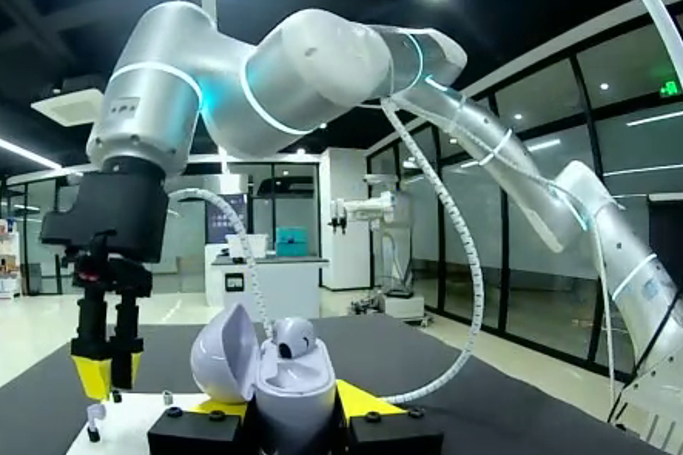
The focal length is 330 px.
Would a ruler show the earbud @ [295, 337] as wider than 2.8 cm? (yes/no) no
